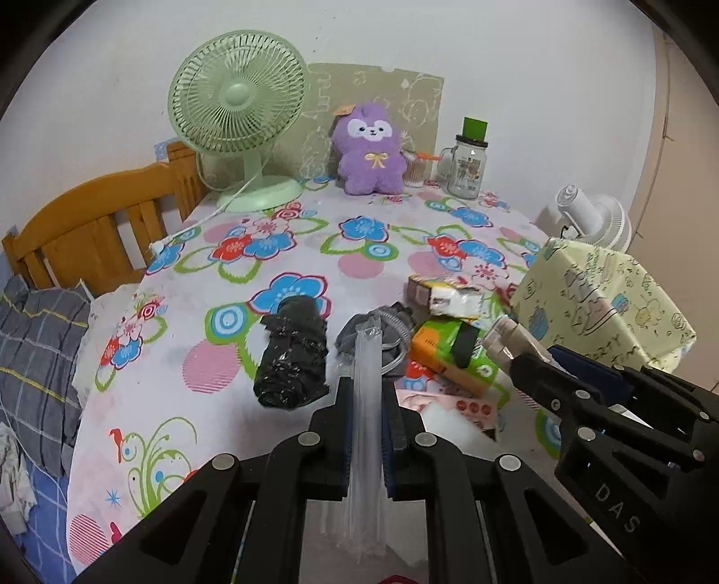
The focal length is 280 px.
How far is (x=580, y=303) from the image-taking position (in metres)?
0.167

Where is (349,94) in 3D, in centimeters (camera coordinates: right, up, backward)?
(-2.9, 48.0, -46.2)

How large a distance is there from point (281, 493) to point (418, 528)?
0.125 metres

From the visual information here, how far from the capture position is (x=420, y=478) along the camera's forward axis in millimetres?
68

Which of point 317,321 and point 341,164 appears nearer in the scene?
point 317,321

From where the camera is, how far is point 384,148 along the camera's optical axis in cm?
46.3

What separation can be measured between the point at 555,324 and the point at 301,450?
0.737 feet

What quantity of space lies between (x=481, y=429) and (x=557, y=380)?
93 mm

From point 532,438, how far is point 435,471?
16.3cm

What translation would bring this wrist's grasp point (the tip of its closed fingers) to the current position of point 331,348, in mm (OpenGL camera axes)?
(-25, 6, -99)

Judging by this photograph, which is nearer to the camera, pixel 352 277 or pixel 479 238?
pixel 352 277

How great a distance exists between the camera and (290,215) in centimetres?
41.9

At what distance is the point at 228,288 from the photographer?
28.0 cm

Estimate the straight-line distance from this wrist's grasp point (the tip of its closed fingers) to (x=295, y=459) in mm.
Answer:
65

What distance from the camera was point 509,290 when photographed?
0.303 meters

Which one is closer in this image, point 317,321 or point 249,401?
point 249,401

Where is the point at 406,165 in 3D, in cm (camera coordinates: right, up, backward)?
(9.0, 30.9, -50.9)

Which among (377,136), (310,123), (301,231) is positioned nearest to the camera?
(301,231)

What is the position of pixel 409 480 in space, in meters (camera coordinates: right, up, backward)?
(0.013, -0.047, -0.067)

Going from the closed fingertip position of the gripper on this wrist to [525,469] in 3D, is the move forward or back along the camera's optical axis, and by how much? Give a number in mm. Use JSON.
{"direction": "back", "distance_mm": 72}

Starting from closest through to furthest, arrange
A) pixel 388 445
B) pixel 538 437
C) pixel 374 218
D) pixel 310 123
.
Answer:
pixel 388 445 < pixel 538 437 < pixel 374 218 < pixel 310 123

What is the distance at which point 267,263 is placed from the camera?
1.038 ft

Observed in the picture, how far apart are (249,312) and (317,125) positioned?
0.484 metres

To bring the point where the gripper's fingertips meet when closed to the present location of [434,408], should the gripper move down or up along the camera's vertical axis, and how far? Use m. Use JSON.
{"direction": "down", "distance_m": 0.032}

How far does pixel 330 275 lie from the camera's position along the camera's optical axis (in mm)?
304

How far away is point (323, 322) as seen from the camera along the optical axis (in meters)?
0.224

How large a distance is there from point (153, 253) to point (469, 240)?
19.37 inches
